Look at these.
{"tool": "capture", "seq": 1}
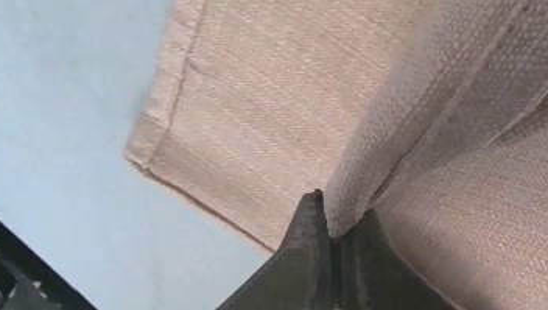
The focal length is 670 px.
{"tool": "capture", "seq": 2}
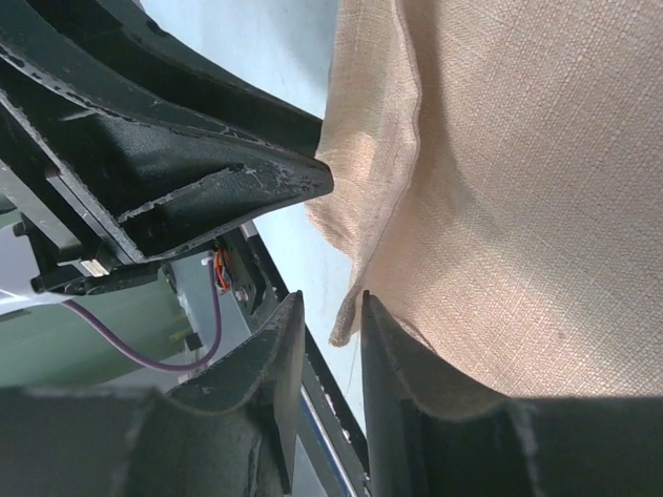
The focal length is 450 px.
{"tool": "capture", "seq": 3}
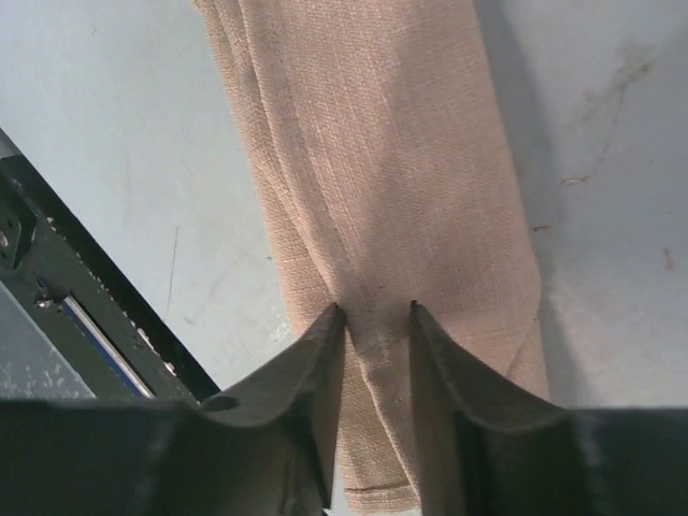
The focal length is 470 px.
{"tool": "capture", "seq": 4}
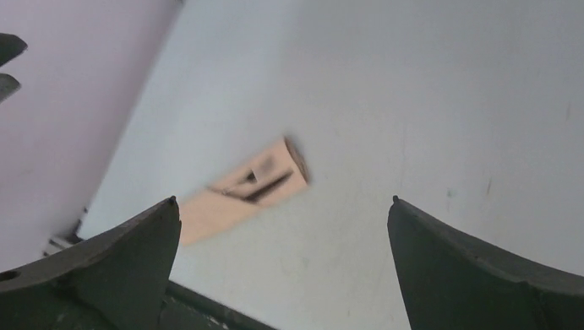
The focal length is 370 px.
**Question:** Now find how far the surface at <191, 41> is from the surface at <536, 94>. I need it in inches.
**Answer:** approximately 27.6 in

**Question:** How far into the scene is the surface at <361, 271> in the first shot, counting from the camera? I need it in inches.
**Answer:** approximately 3.8 in

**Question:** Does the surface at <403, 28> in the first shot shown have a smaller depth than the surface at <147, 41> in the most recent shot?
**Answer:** yes

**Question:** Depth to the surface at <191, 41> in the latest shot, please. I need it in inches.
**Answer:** approximately 33.6 in

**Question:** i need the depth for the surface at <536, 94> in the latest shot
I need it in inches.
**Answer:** approximately 19.0 in

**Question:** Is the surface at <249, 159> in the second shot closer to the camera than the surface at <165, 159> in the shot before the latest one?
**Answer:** yes

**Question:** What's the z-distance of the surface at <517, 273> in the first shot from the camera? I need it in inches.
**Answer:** approximately 6.6 in

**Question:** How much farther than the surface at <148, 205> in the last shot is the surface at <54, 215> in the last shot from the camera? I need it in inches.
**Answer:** approximately 4.4 in

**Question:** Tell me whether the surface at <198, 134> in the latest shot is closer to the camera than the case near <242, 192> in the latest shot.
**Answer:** no

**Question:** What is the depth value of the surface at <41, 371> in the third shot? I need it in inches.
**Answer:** approximately 17.0 in

